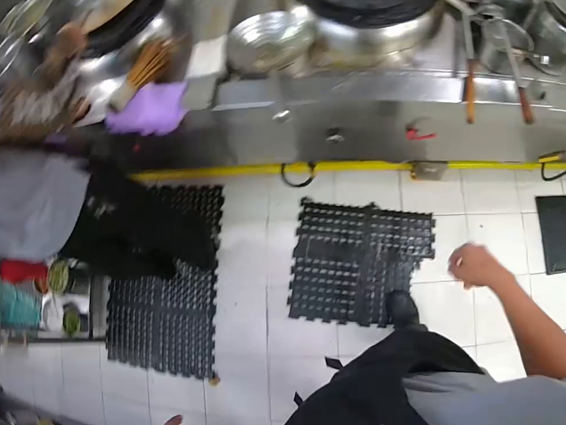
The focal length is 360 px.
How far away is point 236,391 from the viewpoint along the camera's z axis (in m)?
1.334

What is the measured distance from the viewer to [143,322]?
144.5 centimetres

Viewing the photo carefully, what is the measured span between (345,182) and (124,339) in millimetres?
1223

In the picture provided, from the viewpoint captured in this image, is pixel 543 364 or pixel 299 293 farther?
pixel 299 293

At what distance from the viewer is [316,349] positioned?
1.337m

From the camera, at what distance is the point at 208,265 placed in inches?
58.47

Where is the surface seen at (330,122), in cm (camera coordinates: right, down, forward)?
(20.1, -39.0, 149.6)

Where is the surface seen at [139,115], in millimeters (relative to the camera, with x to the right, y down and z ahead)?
(-405, -260, 905)

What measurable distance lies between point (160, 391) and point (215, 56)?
1.326 meters

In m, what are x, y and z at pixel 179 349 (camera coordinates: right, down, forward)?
(-0.459, 0.576, 1.401)

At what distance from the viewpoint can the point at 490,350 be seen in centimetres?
117.6

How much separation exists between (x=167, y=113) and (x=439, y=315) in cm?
123.7

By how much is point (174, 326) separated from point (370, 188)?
1044 millimetres

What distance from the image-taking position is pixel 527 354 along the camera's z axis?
40.7 cm

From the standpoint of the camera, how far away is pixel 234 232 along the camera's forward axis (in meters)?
1.531

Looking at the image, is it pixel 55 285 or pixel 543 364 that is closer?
pixel 543 364

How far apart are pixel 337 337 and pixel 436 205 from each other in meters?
0.707

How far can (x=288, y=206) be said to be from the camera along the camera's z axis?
152.6 cm

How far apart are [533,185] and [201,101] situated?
4.796ft

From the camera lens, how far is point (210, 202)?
1.565m

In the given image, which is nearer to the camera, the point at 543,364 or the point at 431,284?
the point at 543,364
